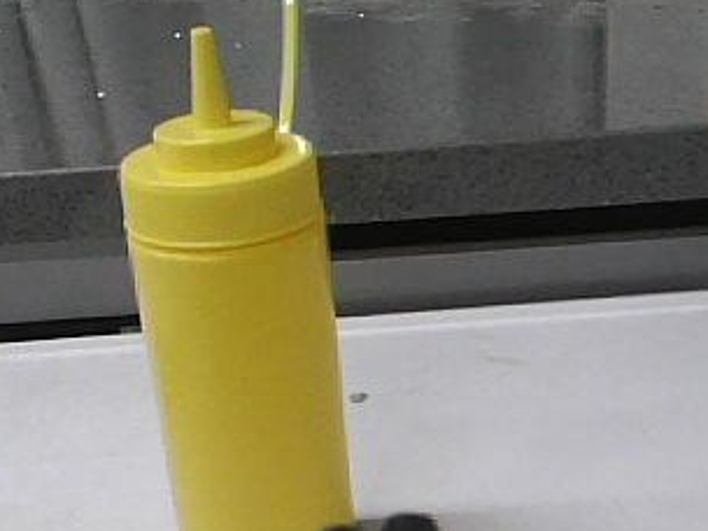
[request] Could you tell me how far apart the surface at 550,452 and the surface at 667,159 really are?
[reply] 181 millimetres
[request] Give me the range from the camera to the surface at 602,399.
[reply] 518 millimetres
[request] What is the range offset of the surface at 94,334 behind the surface at 550,452?
[reply] 154 millimetres
[request] Distance, the surface at 413,487 to the surface at 602,399?
[reply] 107 millimetres
[request] The surface at 643,206 is it farther from camera than the surface at 699,443?
[reply] yes
[request] need distance the surface at 94,334 to the surface at 643,206
[reply] 309 millimetres
[request] From where the camera is, is the surface at 413,487 the more distant one compared to the surface at 667,159?
[reply] no
